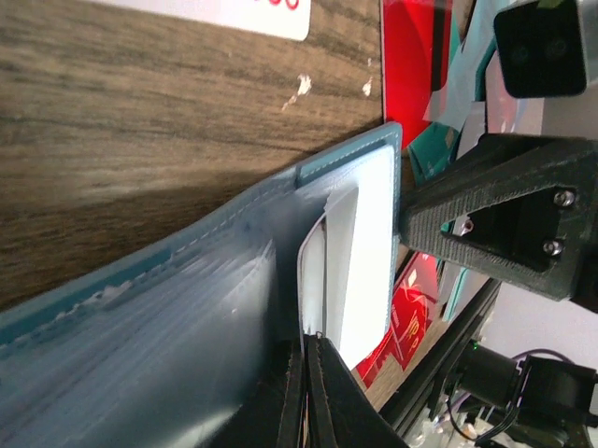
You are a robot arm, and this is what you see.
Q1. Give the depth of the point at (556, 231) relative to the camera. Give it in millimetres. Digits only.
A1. 147

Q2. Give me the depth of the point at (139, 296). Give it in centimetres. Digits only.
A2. 6.9

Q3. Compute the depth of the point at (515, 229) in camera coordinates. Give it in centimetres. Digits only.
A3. 17.5

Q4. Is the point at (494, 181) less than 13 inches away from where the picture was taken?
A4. yep

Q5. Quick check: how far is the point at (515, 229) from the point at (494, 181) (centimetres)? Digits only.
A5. 4.8

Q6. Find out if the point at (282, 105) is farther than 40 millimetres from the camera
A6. yep

